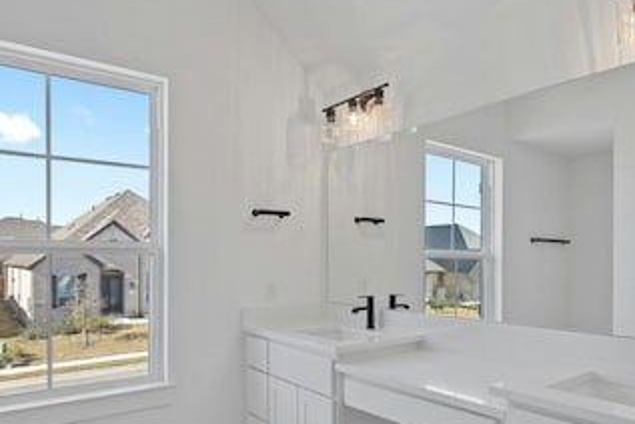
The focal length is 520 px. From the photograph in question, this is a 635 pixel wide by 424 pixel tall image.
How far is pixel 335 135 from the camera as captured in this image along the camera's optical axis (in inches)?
127

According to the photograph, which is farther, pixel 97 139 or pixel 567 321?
pixel 97 139

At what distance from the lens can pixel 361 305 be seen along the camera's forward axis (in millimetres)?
3030

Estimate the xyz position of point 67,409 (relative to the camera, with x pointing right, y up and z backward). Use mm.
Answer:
(-1175, -958, -2583)

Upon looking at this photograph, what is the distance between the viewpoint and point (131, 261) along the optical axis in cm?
290

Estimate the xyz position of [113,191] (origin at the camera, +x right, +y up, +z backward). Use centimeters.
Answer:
(-104, 9, -290)

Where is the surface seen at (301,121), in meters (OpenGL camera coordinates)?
(-0.07, 0.56, -3.39)

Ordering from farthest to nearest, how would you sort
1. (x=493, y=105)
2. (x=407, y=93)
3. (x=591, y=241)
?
(x=407, y=93), (x=493, y=105), (x=591, y=241)

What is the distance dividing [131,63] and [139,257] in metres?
1.00

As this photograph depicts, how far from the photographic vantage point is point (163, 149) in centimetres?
297

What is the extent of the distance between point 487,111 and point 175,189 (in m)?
1.68

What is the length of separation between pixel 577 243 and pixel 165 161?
2127mm

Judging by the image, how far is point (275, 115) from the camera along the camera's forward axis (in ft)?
10.8

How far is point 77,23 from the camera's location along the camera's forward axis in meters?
2.76

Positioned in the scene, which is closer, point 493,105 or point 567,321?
point 567,321

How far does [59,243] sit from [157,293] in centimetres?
52

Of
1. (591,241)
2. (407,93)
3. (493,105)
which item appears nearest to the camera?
(591,241)

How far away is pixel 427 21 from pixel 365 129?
2.20 ft

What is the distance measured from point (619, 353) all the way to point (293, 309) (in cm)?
196

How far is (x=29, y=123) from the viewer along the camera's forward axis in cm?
272

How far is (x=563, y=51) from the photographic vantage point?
2078 millimetres

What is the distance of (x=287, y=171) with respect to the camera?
3.32 m
